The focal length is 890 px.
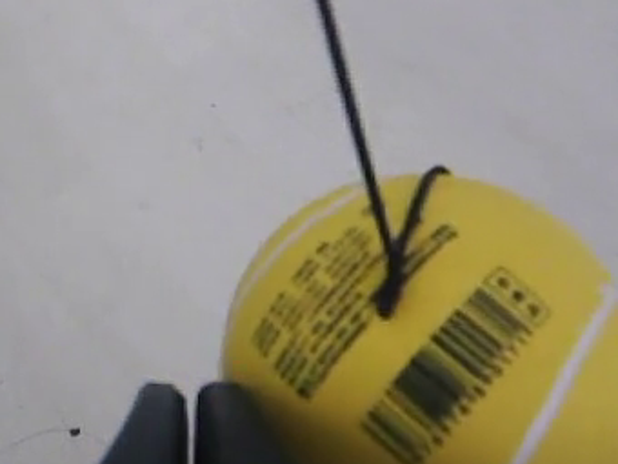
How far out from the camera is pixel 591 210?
338mm

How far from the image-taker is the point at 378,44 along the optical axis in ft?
1.357

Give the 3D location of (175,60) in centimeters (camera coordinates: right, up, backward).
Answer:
(-6.5, 8.3, -42.9)

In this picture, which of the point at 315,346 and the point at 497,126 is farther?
the point at 497,126

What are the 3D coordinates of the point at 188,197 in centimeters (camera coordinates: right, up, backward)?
(-5.0, 1.4, -37.1)

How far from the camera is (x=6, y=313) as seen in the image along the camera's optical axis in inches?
13.58

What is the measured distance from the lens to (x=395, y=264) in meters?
0.111

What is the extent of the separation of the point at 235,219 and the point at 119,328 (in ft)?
0.212

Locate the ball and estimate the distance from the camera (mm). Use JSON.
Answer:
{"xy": [449, 390], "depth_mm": 105}

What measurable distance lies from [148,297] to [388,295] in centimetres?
24.2

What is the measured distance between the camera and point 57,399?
0.317m

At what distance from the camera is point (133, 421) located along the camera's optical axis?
102 mm

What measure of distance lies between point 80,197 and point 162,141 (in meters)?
0.045

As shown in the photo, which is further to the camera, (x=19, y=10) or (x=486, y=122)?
(x=19, y=10)

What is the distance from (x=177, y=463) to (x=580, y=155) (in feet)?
0.953

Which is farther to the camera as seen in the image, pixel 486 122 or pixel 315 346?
pixel 486 122

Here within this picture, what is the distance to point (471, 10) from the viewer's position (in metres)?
0.418

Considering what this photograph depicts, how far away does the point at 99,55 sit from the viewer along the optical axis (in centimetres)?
44.0
